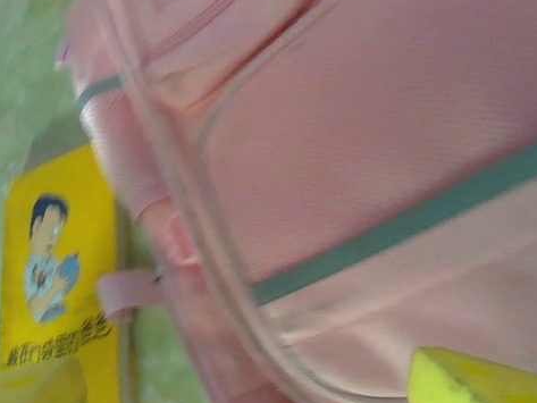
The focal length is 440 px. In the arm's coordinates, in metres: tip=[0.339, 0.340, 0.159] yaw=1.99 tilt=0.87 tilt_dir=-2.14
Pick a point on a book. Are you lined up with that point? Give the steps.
Book: at (58, 268)
Going straight down, the gripper lands at: (363, 348)
Gap right in the image ≈ -0.246 m
Gap up in the image ≈ 0.049 m
Image right, in the arm's axes = (cos(yaw), sin(yaw)) = (cos(1.99), sin(1.99)) = (-0.407, 0.913)
Image up, in the arm's axes = (-sin(yaw), cos(yaw)) = (-0.913, -0.407)
Move = gap right × image right + gap up × image up = -0.246 × (-0.407, 0.913) + 0.049 × (-0.913, -0.407) = (0.055, -0.245) m
Goal = tip + move = (0.339, 0.340) + (0.055, -0.245) = (0.394, 0.095) m
Length of the move = √(0.055² + (-0.245)²) = 0.251 m
Lined up (within 0.02 m)? 0.251 ≥ 0.02, so no
